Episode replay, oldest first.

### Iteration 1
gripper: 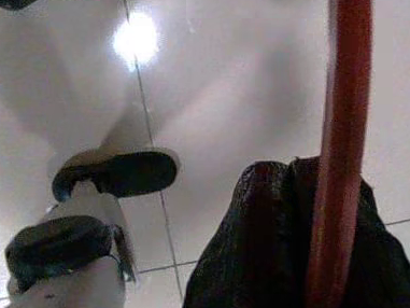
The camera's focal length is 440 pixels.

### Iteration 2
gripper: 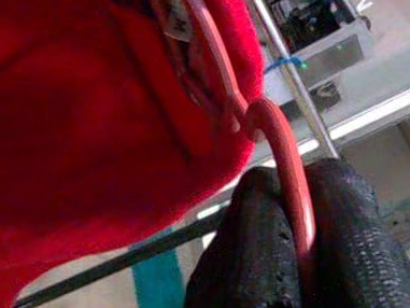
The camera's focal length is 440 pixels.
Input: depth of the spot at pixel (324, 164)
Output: 0.081 meters
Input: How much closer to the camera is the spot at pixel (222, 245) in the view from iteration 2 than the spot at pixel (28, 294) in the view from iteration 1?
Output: 0.244 meters
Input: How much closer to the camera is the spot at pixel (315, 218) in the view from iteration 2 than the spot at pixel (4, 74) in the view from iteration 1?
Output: 0.556 meters
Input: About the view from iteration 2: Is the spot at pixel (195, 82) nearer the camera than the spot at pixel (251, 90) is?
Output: no
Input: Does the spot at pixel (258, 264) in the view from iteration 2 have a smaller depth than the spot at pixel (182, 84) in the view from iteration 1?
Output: yes
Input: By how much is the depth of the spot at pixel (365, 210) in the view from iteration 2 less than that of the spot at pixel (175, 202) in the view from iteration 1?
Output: 0.614 meters
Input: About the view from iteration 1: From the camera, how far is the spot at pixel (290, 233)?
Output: 0.069 meters
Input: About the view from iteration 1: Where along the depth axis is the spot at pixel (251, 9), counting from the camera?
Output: 0.614 meters
